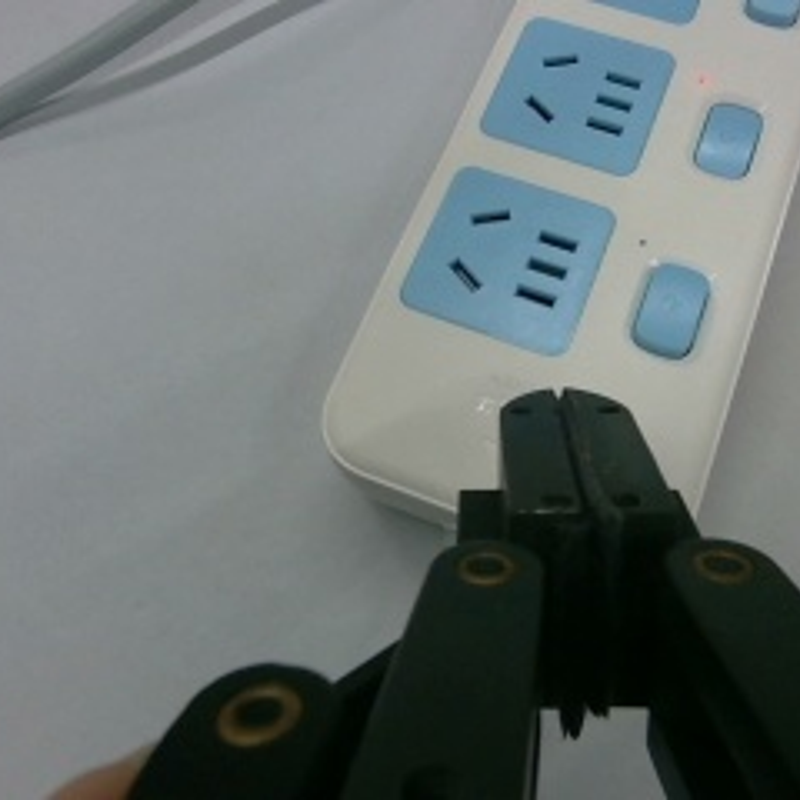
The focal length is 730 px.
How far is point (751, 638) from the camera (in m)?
0.06
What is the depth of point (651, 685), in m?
0.08
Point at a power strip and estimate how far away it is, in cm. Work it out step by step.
Pixel: (575, 275)
Endpoints: (423, 196), (758, 296)
Size in pixels = sqrt((758 - 423)^2 + (296 - 196)^2) = 350 px
Physical size: about 6.9 cm
Distance from the camera = focal length * physical size / size in pixels = 730 * 6.9 / 350 = 14.4 cm
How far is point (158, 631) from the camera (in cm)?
14.9
